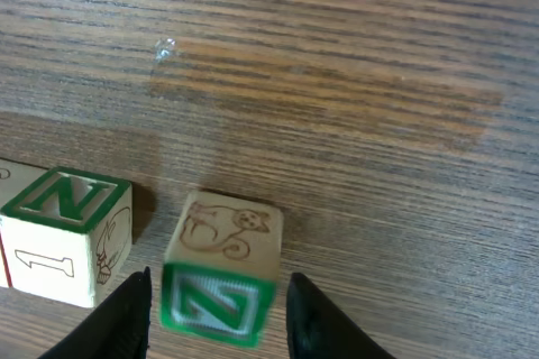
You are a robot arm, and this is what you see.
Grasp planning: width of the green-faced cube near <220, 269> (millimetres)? 29
